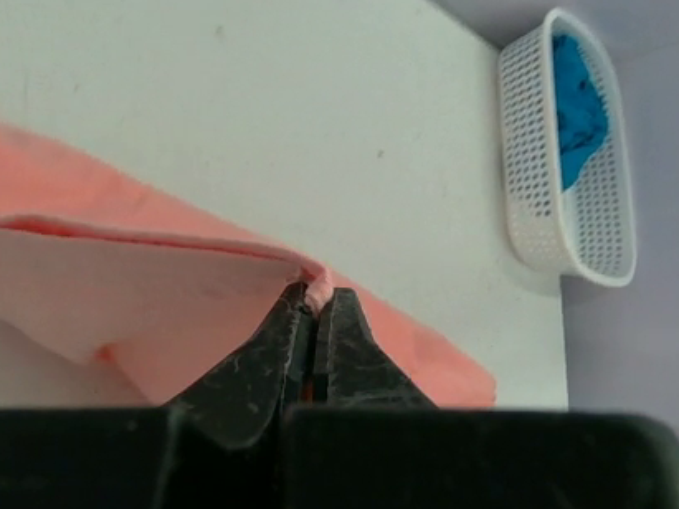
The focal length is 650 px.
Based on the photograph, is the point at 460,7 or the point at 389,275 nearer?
the point at 389,275

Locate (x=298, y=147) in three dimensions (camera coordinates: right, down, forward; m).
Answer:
(-0.036, -0.094, 0.567)

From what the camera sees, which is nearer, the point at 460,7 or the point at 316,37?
the point at 316,37

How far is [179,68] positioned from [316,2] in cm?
18.7

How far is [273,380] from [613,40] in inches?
37.96

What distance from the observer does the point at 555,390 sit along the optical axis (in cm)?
85.7

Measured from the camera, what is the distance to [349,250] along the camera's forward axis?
59.9cm

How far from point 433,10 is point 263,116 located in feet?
1.09

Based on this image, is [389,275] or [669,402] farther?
[669,402]

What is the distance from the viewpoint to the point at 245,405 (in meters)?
0.08

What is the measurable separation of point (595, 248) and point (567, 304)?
0.322 ft

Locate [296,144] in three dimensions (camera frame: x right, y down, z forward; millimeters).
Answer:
(-37, -96, 566)

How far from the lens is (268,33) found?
22.00 inches

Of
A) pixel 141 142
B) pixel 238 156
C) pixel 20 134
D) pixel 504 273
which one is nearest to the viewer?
pixel 20 134

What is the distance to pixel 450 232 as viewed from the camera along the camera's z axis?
0.72 meters

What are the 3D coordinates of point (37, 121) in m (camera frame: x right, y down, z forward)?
(-0.190, -0.084, 0.404)

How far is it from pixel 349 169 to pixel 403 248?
0.342 ft

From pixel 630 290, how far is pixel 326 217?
53.5cm

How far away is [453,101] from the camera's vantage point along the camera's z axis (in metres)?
0.77

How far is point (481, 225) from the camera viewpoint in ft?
2.54

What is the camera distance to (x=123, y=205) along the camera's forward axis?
432 millimetres

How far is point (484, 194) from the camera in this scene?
79.0 cm

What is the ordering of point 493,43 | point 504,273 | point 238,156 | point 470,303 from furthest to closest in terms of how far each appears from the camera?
point 493,43 → point 504,273 → point 470,303 → point 238,156
